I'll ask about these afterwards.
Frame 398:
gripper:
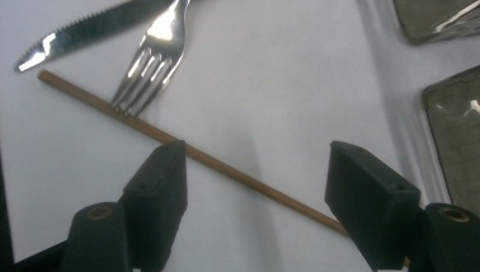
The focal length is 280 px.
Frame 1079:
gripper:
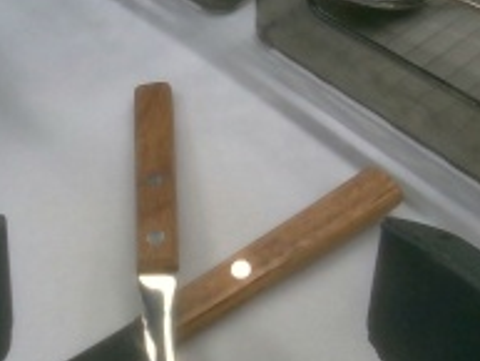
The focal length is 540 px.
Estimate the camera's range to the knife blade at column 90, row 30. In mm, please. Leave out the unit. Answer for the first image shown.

153

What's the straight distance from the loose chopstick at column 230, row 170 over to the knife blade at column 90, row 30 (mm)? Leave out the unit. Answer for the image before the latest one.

111

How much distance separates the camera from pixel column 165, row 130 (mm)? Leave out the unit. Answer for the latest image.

209

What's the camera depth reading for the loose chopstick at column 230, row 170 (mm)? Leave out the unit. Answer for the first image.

153

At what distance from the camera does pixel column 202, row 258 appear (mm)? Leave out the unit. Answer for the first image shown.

145

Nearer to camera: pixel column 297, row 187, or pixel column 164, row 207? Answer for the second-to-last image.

pixel column 164, row 207

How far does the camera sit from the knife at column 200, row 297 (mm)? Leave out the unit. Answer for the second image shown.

169

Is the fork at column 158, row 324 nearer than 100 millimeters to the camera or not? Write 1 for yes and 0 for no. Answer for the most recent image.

0

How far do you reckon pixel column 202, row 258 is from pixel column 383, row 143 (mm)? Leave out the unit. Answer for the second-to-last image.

126

